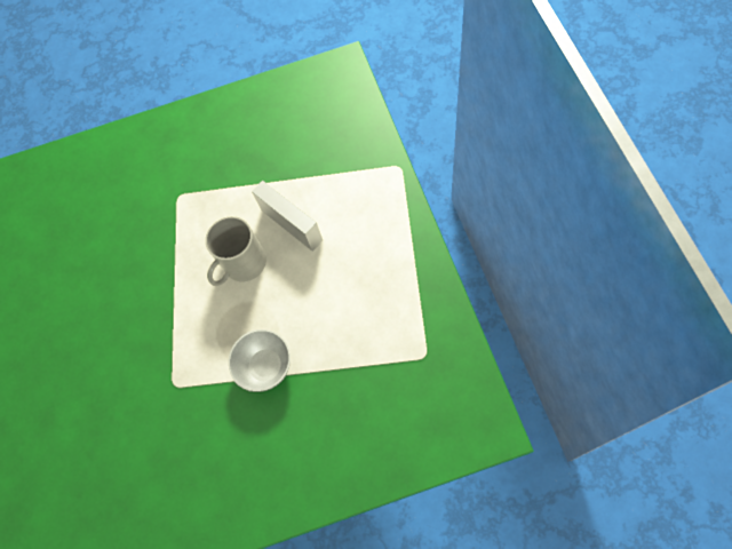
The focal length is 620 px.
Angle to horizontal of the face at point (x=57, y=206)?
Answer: About 0 deg.
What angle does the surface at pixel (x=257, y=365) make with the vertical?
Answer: About 89 deg.
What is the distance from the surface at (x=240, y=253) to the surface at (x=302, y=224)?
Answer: About 151 millimetres.
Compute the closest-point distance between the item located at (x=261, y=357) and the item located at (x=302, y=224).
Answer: About 177 millimetres.
